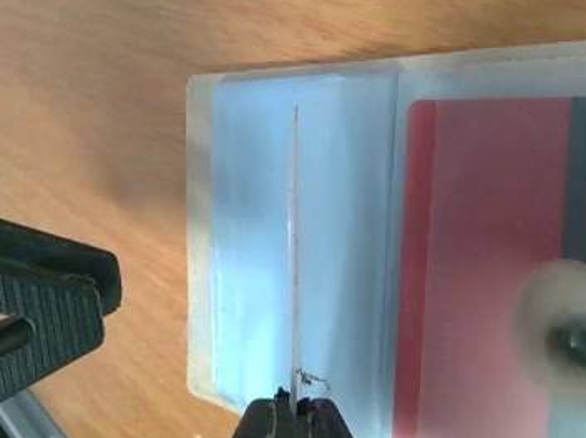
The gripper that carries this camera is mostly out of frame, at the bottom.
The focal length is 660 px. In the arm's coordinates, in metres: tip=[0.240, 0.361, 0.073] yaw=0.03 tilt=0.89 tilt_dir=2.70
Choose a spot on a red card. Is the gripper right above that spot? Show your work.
Red card: pixel (508, 291)
Where the gripper would land: (498, 352)
Offset right in the picture: about 0.002 m
Offset up in the picture: about 0.013 m
Picture right, in the arm's axes = (cos(yaw), sin(yaw)) = (cos(0.03), sin(0.03)) = (1.000, 0.030)
Picture up, in the arm's axes = (-sin(yaw), cos(yaw)) = (-0.030, 1.000)
Move = offset right * picture right + offset up * picture up = 0.002 * (1.000, 0.030) + 0.013 * (-0.030, 1.000) = (0.002, 0.013) m
New position = tip + move = (0.240, 0.361) + (0.002, 0.013) = (0.242, 0.374) m
Length of the move = sqrt(0.002^2 + 0.013^2) = 0.013 m
Lined up (within 0.02 m)? 0.013 < 0.02, so yes
